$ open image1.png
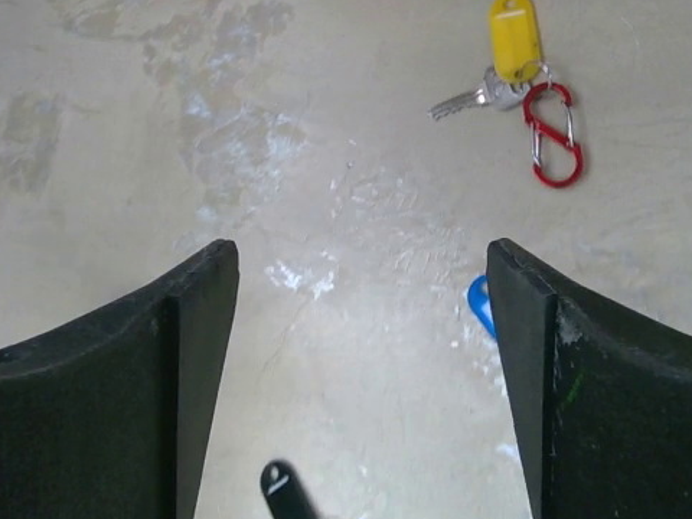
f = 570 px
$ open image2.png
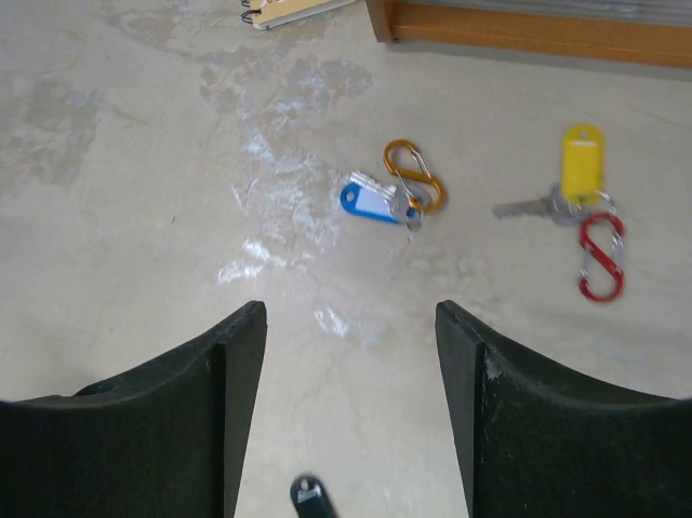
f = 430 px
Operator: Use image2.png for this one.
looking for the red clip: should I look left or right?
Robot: right
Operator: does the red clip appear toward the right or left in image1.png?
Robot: right
